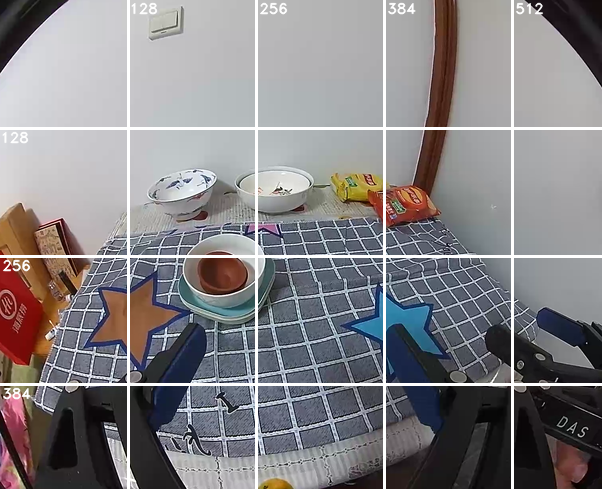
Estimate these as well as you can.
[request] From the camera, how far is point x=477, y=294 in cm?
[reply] ~40.1 centimeters
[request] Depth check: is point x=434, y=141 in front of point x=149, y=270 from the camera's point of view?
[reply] no
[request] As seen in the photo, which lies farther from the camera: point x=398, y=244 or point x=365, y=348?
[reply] point x=398, y=244
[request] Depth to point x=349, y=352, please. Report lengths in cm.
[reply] ~31.0 centimeters
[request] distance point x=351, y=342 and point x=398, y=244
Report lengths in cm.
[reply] ~27.7 centimeters
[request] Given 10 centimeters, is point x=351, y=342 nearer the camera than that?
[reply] no
